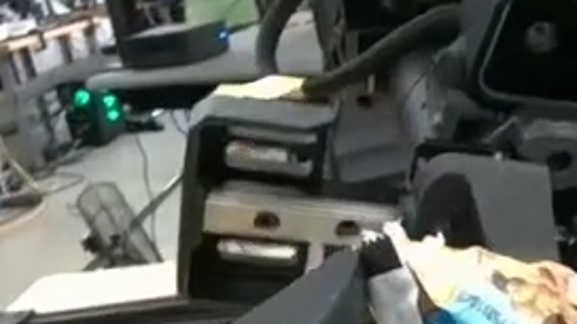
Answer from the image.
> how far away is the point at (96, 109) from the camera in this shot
It's roughly 486.8cm from the lens.
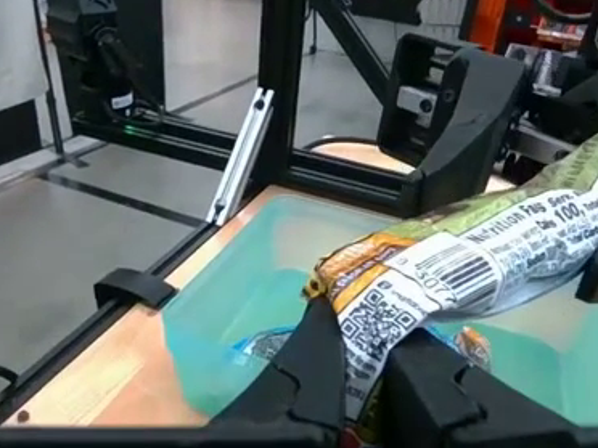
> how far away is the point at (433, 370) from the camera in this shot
It's roughly 7.2cm from the lens.
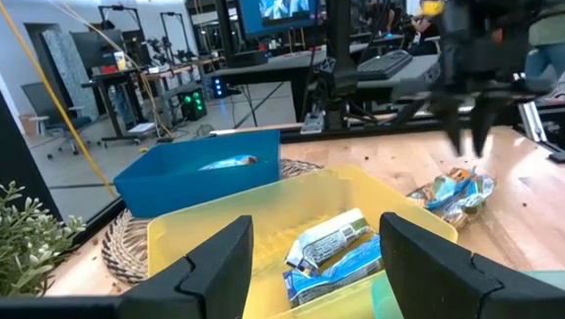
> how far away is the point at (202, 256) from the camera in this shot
It's roughly 7.3cm from the lens.
